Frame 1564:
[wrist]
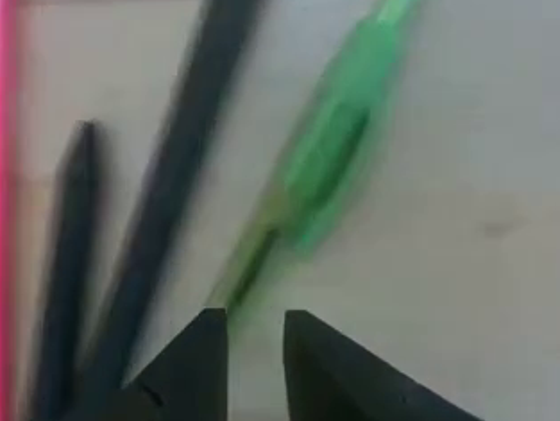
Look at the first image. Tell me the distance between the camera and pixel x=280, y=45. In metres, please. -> The distance between the camera and pixel x=280, y=45 comes out to 0.122 m.
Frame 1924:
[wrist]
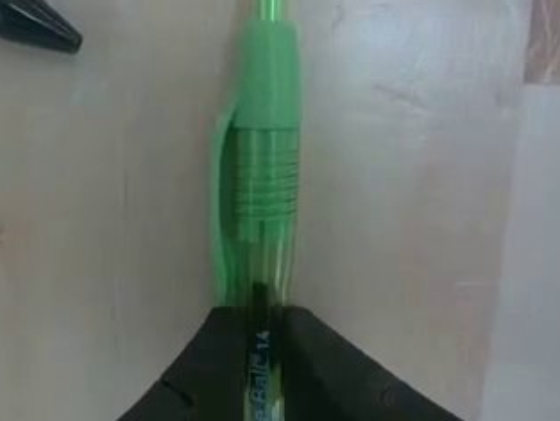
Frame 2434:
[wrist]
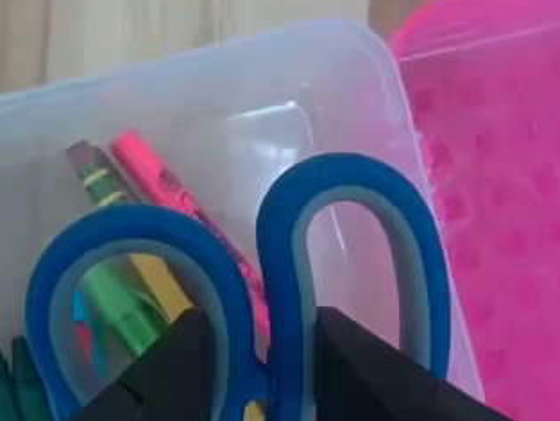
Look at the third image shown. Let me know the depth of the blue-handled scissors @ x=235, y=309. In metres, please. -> Relative to the camera, the blue-handled scissors @ x=235, y=309 sit at a depth of 0.098 m.
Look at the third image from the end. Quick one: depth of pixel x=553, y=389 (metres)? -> The distance between the camera and pixel x=553, y=389 comes out to 0.120 m.
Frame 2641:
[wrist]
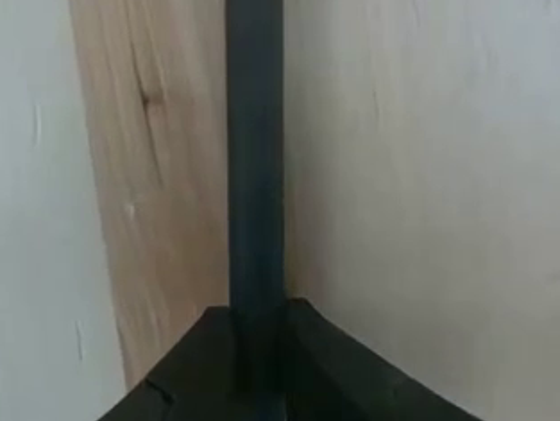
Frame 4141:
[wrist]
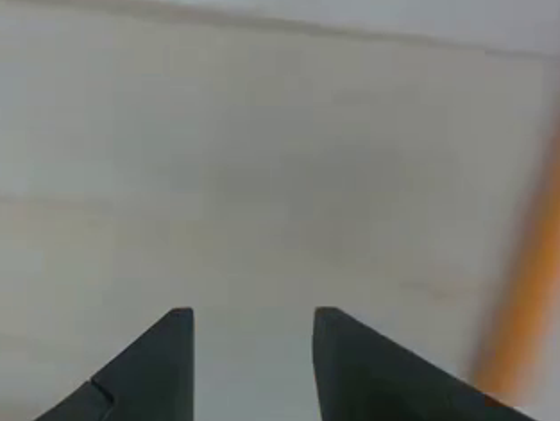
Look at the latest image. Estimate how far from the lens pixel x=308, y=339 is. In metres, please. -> Looking through the camera, pixel x=308, y=339 is about 0.132 m away.
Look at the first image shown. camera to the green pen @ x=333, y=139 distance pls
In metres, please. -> The green pen @ x=333, y=139 is at a depth of 0.116 m.
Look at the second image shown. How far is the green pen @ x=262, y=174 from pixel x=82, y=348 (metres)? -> Between the green pen @ x=262, y=174 and pixel x=82, y=348, the distance is 0.047 m.
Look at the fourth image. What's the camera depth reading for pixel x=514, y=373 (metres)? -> As far as I can tell, pixel x=514, y=373 is 0.095 m from the camera.
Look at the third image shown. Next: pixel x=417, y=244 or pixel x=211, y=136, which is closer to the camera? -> Between pixel x=417, y=244 and pixel x=211, y=136, the one closer to the camera is pixel x=417, y=244.
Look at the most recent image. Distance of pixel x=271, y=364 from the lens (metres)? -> Pixel x=271, y=364 sits 0.133 m from the camera.
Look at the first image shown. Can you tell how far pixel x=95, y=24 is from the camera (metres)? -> The camera is separated from pixel x=95, y=24 by 0.128 m.
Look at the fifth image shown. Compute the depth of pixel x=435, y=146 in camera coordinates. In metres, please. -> The camera is separated from pixel x=435, y=146 by 0.123 m.
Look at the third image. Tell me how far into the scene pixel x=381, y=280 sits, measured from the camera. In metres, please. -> From where the picture was taken, pixel x=381, y=280 is about 0.176 m away.
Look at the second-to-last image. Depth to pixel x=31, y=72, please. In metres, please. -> The camera is separated from pixel x=31, y=72 by 0.098 m.
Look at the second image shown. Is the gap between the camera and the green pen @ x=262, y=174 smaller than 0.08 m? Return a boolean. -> false
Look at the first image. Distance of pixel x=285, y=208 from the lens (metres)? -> The range from the camera to pixel x=285, y=208 is 0.119 m.
